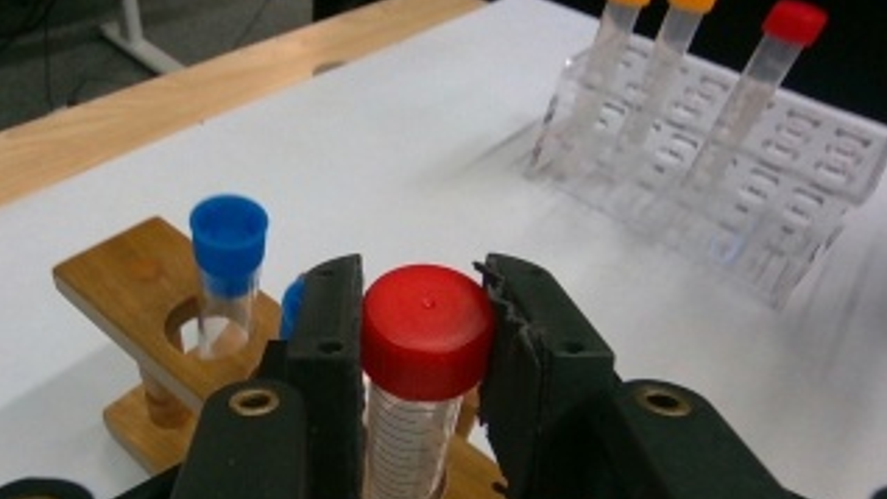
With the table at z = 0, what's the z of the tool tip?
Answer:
The drop is 12.1 centimeters.
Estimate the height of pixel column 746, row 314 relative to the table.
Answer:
Its height is 0.0 centimeters.
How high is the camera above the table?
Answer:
It's 20.6 centimeters up.
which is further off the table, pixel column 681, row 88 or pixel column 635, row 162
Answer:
It's pixel column 681, row 88.
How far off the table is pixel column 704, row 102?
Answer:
It's 6.6 centimeters up.
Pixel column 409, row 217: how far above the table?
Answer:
It's 0.0 centimeters up.
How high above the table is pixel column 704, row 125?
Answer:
It's 6.7 centimeters up.
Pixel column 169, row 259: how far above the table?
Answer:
Its height is 8.5 centimeters.
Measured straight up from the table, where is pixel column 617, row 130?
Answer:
It's 4.8 centimeters up.
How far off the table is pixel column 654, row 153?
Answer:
Its height is 4.6 centimeters.
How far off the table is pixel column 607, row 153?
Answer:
It's 3.4 centimeters up.
